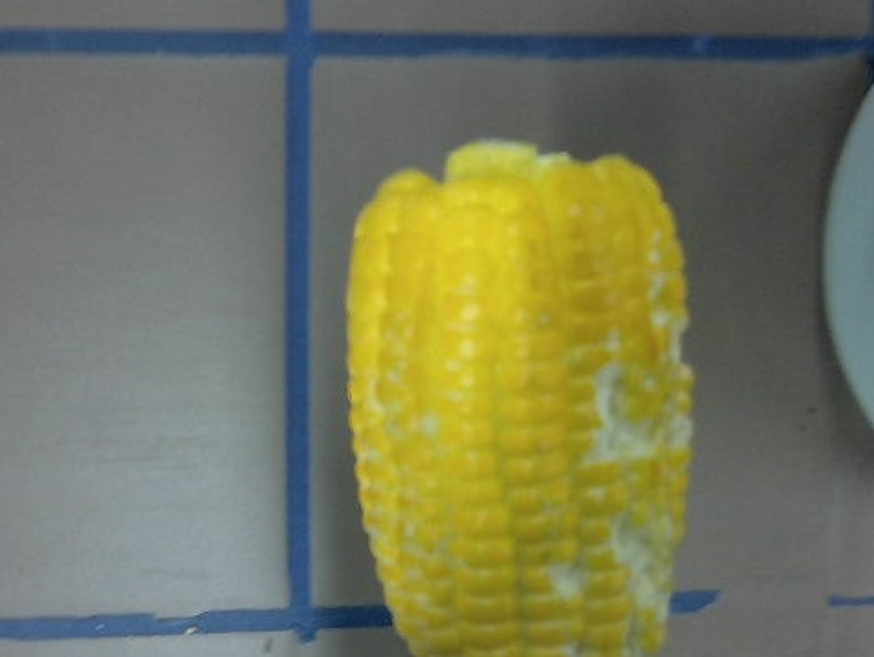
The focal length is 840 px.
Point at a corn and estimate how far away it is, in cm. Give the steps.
Pixel: (523, 525)
Edges: (356, 472), (688, 464)
Size in the image = sqrt((688 - 356)^2 + (472 - 464)^2) = 332 px
Actual size: about 4.6 cm
Depth = focal length * actual size / size in the image = 840 * 4.6 / 332 = 11.6 cm
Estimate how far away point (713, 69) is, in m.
0.354
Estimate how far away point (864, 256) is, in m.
0.324
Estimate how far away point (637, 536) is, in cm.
11.4
